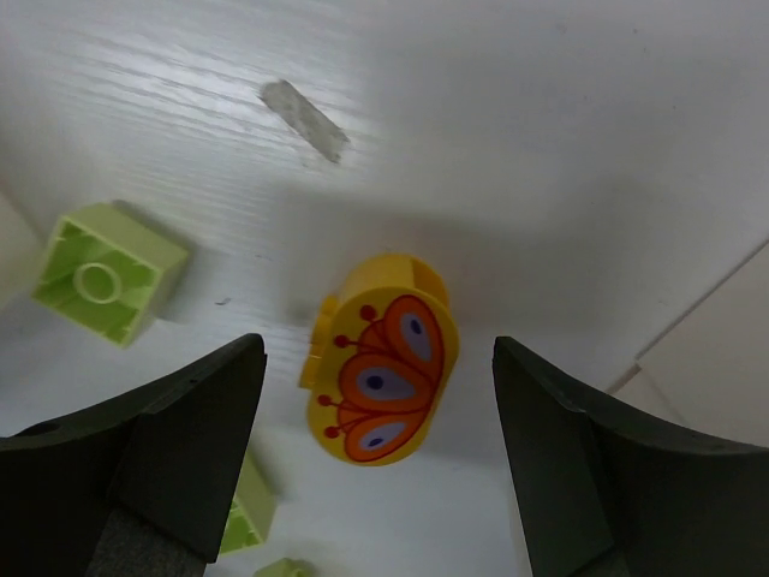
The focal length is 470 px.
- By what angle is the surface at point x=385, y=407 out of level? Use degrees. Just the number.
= 1
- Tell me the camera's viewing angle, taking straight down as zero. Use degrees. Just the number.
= 21
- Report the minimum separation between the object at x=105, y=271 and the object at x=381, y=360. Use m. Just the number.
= 0.045
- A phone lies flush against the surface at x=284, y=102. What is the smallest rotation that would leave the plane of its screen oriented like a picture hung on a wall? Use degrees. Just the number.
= 90
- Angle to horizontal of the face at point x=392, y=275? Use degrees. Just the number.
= 89
